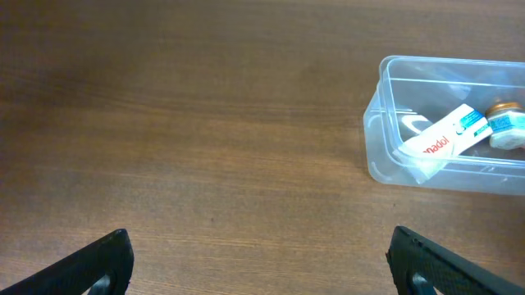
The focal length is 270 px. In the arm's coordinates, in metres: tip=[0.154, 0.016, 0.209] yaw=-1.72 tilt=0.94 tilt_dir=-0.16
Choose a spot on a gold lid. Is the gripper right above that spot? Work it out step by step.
Gold lid: at (500, 106)
Spot straight below the gripper: (260, 272)
Gap right in the image ≈ 0.318 m
Gap up in the image ≈ 0.198 m
Image right, in the arm's axes = (cos(yaw), sin(yaw)) = (cos(-1.72), sin(-1.72)) = (-0.149, -0.989)
Image up, in the arm's axes = (-sin(yaw), cos(yaw)) = (0.989, -0.149)
Move = gap right * image right + gap up * image up = 0.318 * (-0.149, -0.989) + 0.198 * (0.989, -0.149) = (0.148, -0.344) m
New position = tip + move = (0.154, 0.016) + (0.148, -0.344) = (0.302, -0.328) m
Distance to move = sqrt(0.148^2 + (-0.344)^2) = 0.374 m
Lined up (within 0.02 m)? 0.374 >= 0.02, so no
